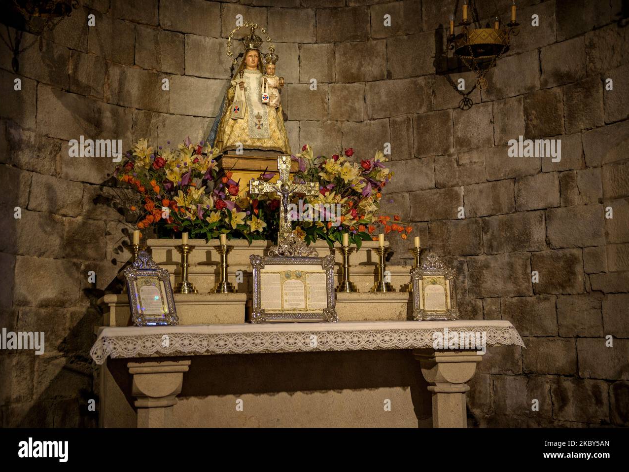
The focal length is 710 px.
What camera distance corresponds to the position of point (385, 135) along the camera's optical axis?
7313 mm

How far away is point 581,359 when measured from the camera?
585 centimetres

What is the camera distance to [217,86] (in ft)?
23.7

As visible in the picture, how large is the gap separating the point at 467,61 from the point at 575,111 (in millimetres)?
1253

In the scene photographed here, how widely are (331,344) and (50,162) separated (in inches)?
124

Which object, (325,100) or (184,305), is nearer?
(184,305)

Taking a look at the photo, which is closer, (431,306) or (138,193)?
(431,306)

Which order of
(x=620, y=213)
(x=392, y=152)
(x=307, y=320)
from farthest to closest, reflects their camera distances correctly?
1. (x=392, y=152)
2. (x=620, y=213)
3. (x=307, y=320)

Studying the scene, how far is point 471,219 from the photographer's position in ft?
22.0

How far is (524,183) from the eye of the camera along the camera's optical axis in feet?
21.0

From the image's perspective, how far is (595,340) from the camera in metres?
5.77

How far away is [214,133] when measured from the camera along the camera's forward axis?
6.79 m

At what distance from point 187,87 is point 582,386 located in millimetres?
4600

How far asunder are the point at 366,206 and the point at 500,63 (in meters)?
2.20

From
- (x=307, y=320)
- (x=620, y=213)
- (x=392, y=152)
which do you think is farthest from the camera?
(x=392, y=152)

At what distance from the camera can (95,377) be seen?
6.05 meters

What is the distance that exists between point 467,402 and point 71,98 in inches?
176

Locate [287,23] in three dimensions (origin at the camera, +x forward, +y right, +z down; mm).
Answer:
(7500, -289, -2239)

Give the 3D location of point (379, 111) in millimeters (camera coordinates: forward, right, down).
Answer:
(7348, 671, -1285)

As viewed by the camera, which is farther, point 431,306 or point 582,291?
point 582,291

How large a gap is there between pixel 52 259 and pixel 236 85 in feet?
7.21

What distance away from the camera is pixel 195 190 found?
5.30 metres

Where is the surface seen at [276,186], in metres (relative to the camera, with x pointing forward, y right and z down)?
(5.06, -0.27, -0.35)
